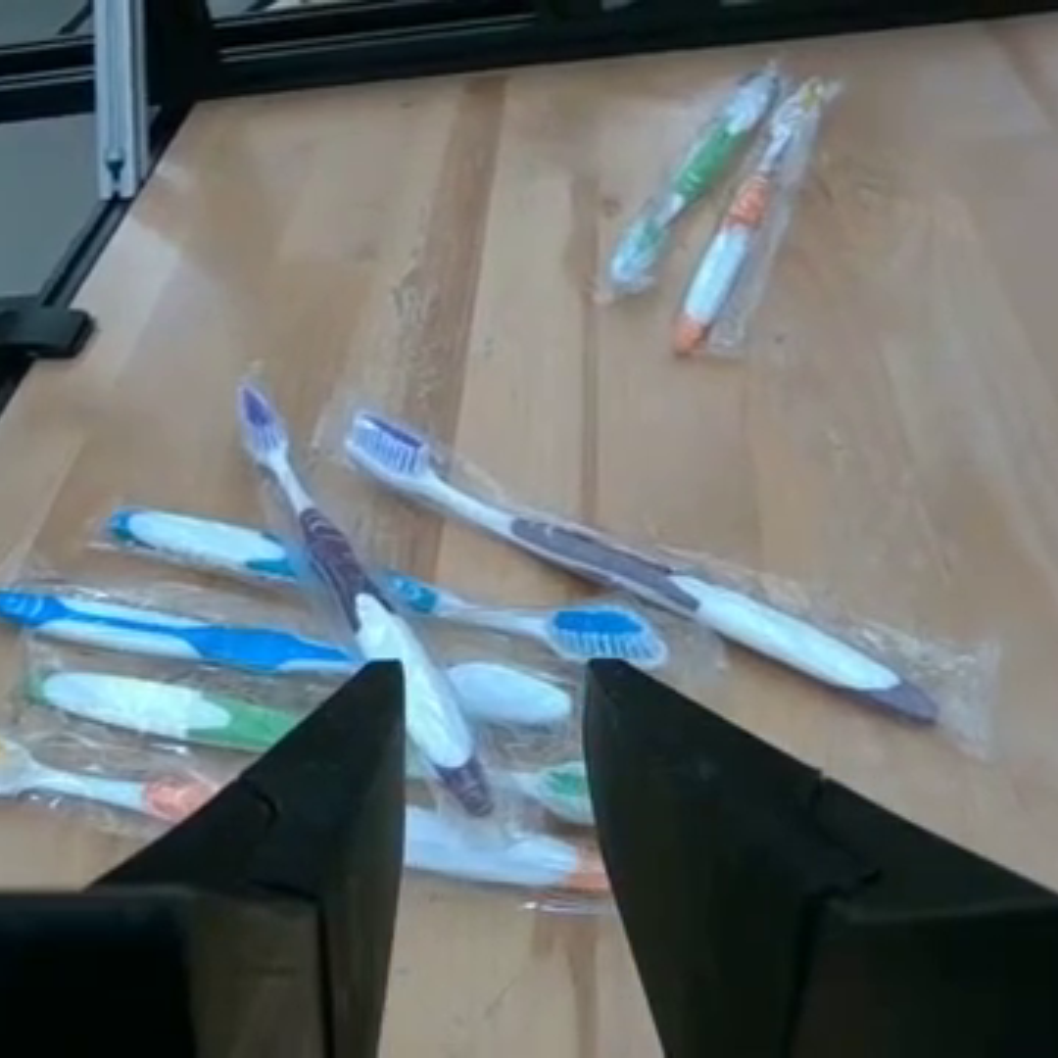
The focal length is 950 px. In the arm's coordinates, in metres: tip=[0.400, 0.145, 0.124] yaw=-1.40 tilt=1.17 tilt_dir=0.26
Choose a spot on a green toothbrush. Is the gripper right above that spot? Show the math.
Green toothbrush: at (148, 706)
Spot straight below the gripper: (569, 1048)
Error right in the image: about -0.103 m
Error up in the image: about 0.088 m
Image right, in the arm's axes = (cos(yaw), sin(yaw)) = (cos(-1.40), sin(-1.40)) = (0.170, -0.985)
Image up, in the arm's axes = (-sin(yaw), cos(yaw)) = (0.985, 0.170)
Move = error right * image right + error up * image up = -0.103 * (0.170, -0.985) + 0.088 * (0.985, 0.170) = (0.069, 0.116) m
Goal = tip + move = (0.400, 0.145) + (0.069, 0.116) = (0.469, 0.261) m
Length of the move = sqrt(0.069^2 + 0.116^2) = 0.135 m
Lined up (within 0.02 m)? 0.135 >= 0.02, so no
